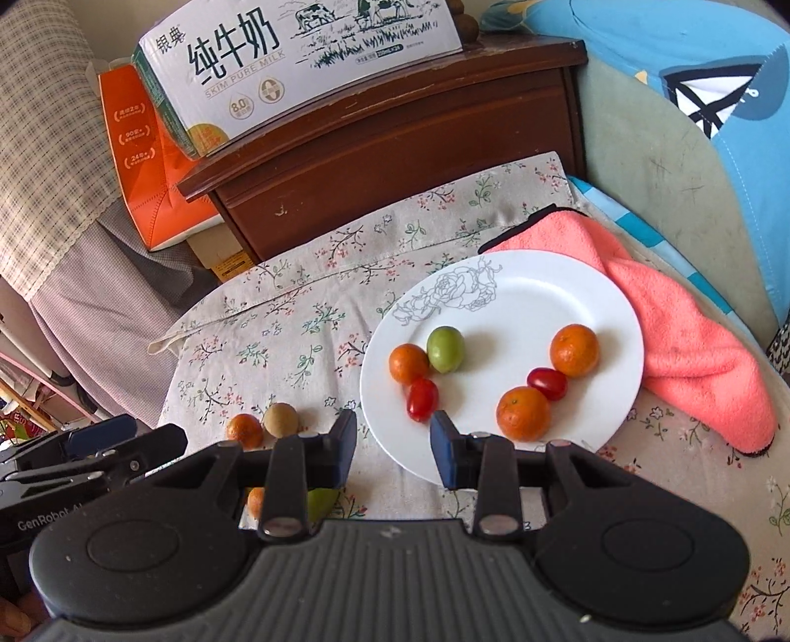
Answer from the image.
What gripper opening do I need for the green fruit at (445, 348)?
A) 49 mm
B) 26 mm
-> B
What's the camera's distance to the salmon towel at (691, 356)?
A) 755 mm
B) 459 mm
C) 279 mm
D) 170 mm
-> D
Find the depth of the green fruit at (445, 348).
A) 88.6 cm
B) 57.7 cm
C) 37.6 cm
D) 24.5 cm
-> D
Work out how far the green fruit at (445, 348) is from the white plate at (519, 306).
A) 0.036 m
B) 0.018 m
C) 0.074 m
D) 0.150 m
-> C
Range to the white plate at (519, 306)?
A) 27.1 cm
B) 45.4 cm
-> A
